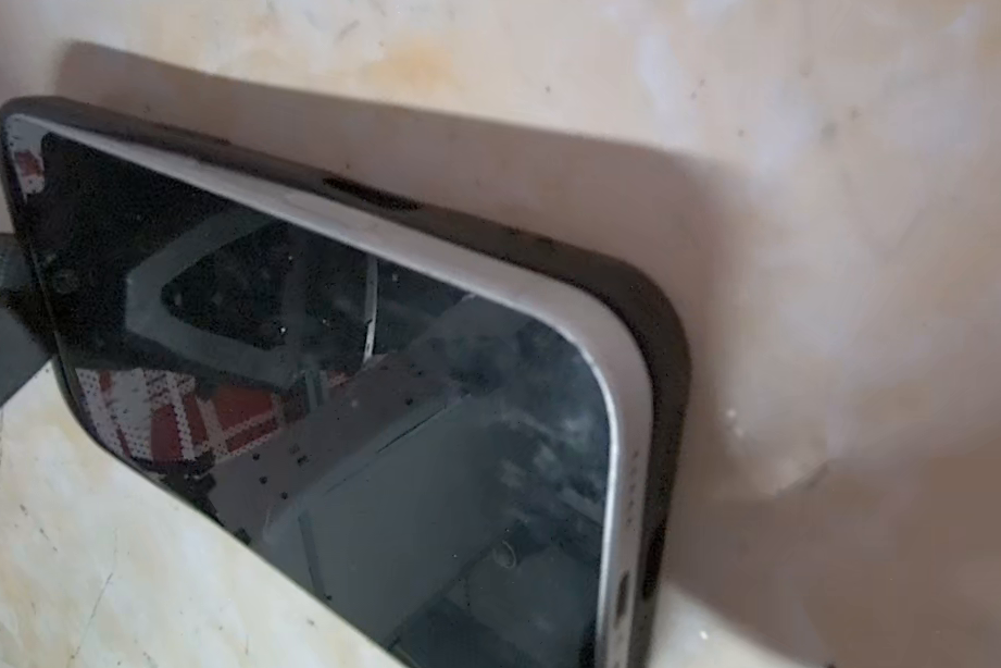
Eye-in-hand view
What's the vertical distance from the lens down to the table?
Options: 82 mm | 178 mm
82 mm
